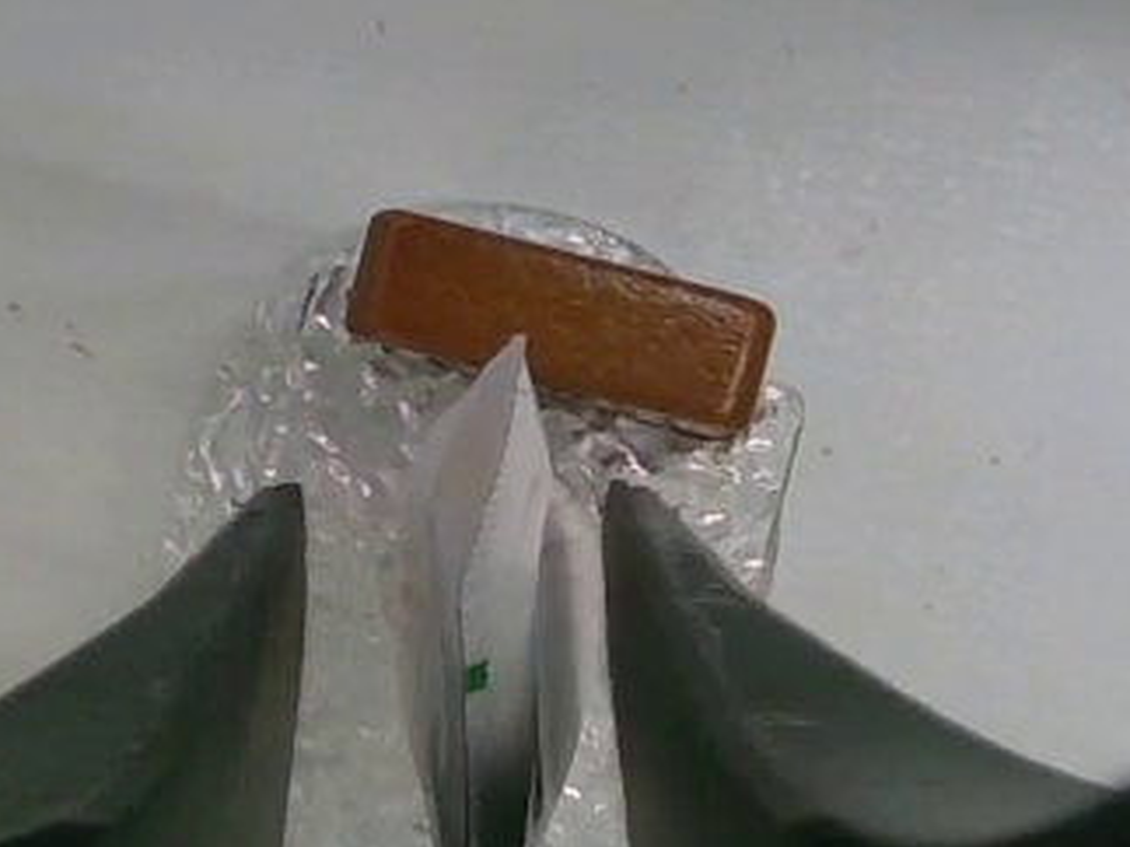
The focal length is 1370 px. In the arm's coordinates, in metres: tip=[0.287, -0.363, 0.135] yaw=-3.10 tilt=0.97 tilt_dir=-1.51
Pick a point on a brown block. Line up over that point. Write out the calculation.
Brown block: pixel (565, 320)
Where the gripper would land: (496, 482)
Gap right in the picture ≈ 0.012 m
Gap up in the picture ≈ 0.024 m
Picture right, in the arm's axes = (cos(yaw), sin(yaw)) = (cos(-3.10), sin(-3.10)) = (-0.999, -0.042)
Picture up, in the arm's axes = (-sin(yaw), cos(yaw)) = (0.042, -0.999)
Move = gap right * picture right + gap up * picture up = 0.012 * (-0.999, -0.042) + 0.024 * (0.042, -0.999) = (-0.011, -0.024) m
Goal = tip + move = (0.287, -0.363) + (-0.011, -0.024) = (0.276, -0.387) m
Length of the move = sqrt((-0.011)^2 + (-0.024)^2) = 0.026 m
Lined up before moving (within 0.02 m)? 0.026 >= 0.02, so no
